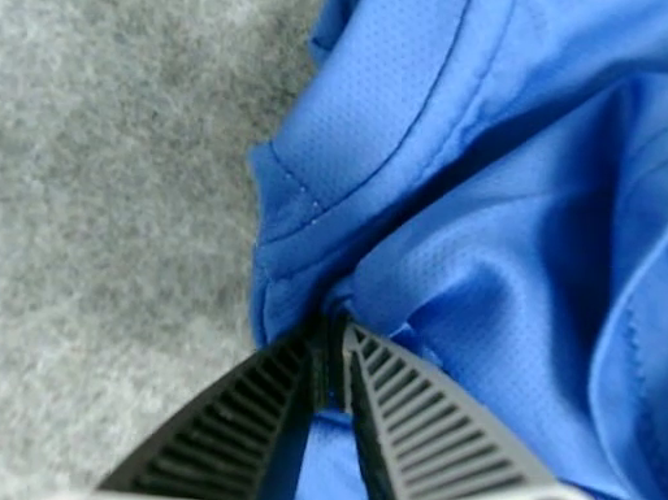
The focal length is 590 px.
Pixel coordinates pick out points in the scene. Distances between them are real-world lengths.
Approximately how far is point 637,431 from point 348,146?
0.285ft

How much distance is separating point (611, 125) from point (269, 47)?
2.99 inches

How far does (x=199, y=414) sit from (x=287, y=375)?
0.020 metres

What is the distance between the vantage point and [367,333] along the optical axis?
11.9 centimetres

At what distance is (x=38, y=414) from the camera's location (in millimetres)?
130

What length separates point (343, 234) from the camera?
123mm

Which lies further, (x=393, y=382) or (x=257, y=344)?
(x=257, y=344)

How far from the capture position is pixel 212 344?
0.428ft

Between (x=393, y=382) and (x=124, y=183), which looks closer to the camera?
(x=393, y=382)

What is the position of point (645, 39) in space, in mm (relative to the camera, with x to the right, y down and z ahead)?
(66, -45, 122)

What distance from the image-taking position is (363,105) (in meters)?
0.116

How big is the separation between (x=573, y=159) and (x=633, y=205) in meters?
0.015

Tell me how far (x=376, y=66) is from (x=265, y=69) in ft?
0.096

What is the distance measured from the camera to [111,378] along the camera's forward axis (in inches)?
5.14

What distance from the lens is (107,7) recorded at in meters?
0.132

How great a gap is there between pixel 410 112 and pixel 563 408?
0.069 metres

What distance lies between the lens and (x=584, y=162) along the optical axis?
0.404ft

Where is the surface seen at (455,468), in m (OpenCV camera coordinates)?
(0.018, 0.031, 0.084)

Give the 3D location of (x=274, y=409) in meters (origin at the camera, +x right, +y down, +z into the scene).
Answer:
(-0.010, 0.027, 0.101)

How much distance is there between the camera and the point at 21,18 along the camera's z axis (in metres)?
0.132
